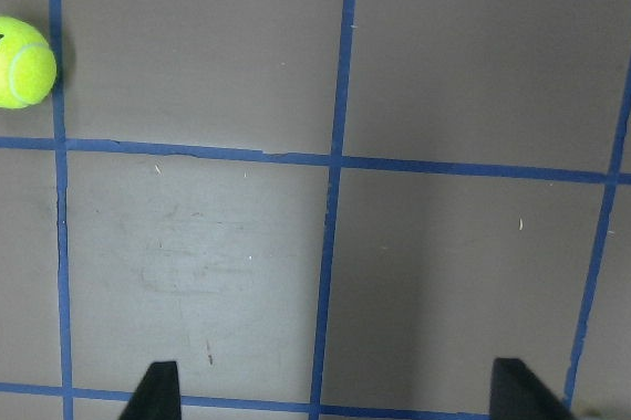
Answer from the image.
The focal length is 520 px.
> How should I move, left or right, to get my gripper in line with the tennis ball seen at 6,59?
left
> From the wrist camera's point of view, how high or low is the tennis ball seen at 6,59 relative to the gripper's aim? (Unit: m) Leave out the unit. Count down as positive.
-0.126
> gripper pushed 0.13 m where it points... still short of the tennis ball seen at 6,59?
yep
